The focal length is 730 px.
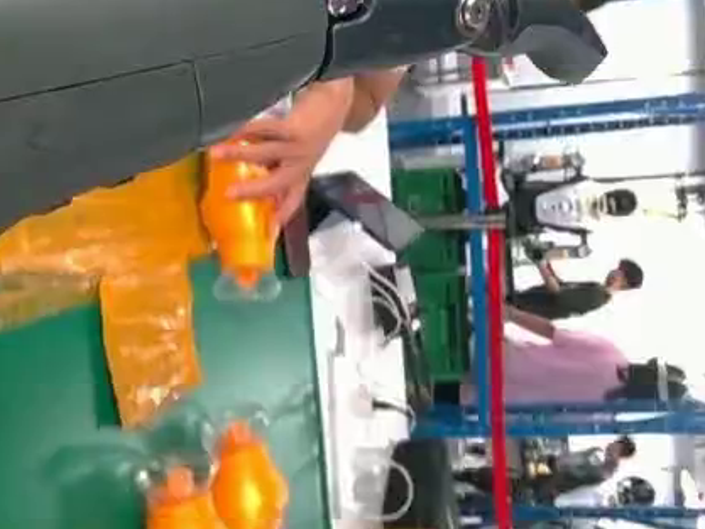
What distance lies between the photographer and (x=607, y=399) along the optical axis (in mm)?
2417

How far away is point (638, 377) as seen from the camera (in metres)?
2.393

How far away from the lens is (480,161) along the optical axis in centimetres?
215.5

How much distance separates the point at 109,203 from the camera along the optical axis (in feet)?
1.810
